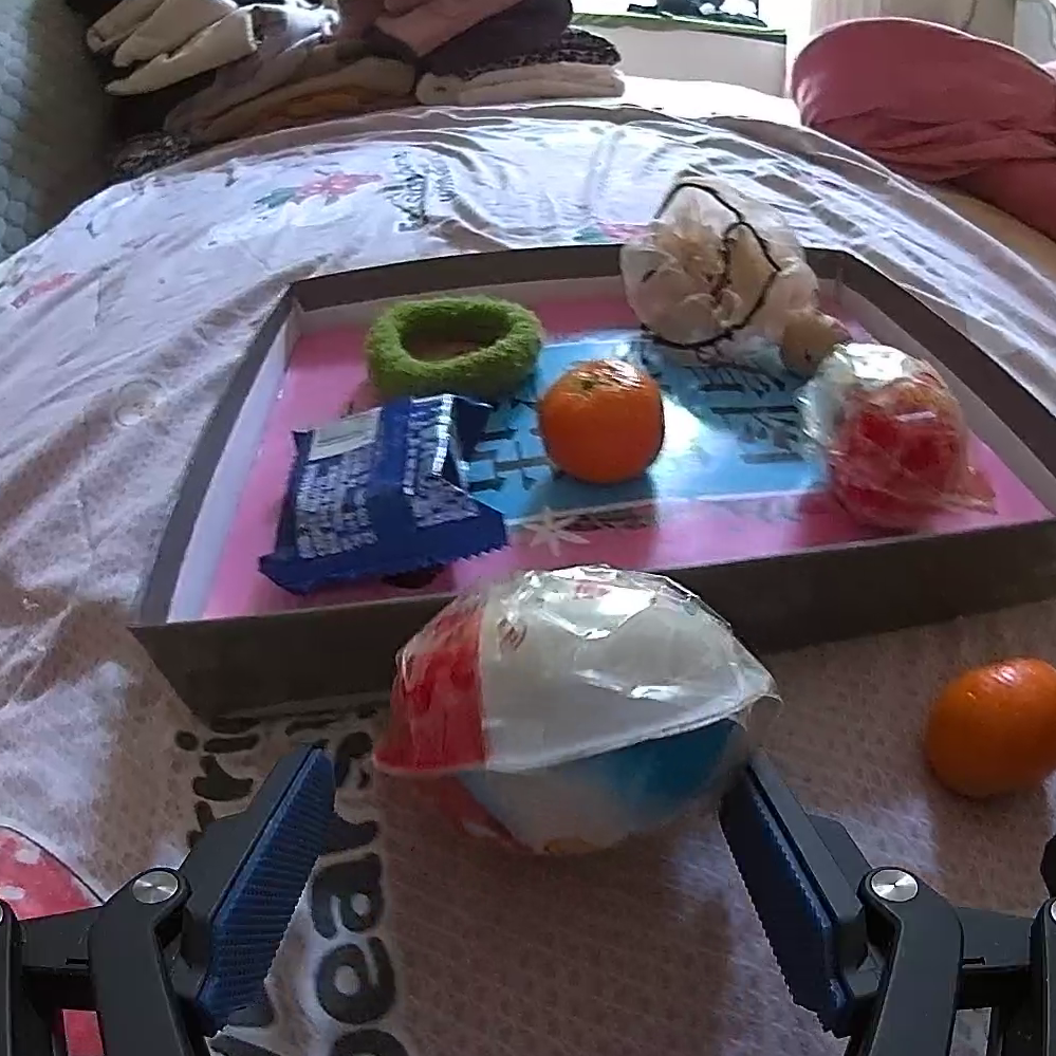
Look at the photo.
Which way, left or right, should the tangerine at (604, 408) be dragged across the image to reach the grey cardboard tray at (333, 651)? left
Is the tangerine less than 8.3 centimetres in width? yes
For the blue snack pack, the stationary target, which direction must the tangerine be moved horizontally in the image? left
